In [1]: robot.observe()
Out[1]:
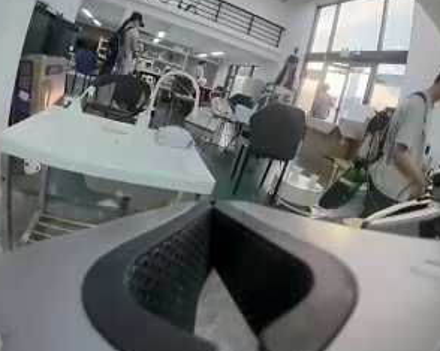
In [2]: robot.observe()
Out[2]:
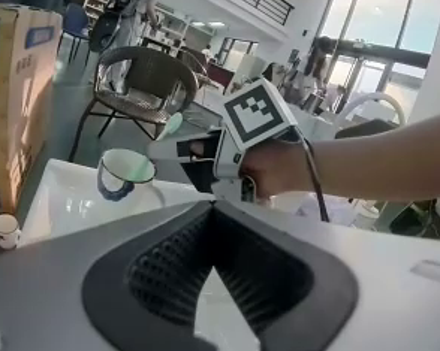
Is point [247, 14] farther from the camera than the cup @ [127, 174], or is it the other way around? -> Point [247, 14] is the more distant one.
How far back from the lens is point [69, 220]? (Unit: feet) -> Approximately 0.9 ft.
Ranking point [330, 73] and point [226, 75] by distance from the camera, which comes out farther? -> That would be point [330, 73].
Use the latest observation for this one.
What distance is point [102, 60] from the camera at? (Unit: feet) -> Point [102, 60] sits about 3.1 ft away.
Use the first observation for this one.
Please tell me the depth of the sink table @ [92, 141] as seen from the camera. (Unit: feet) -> The camera is 2.5 ft from the sink table @ [92, 141].
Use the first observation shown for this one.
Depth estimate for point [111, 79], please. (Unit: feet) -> 5.7 ft or so.
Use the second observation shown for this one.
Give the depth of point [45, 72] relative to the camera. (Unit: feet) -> 2.5 ft, roughly.
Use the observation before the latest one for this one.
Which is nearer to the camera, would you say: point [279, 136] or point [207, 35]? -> It's point [279, 136].
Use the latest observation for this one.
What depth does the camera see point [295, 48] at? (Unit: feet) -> The depth is 18.9 ft.
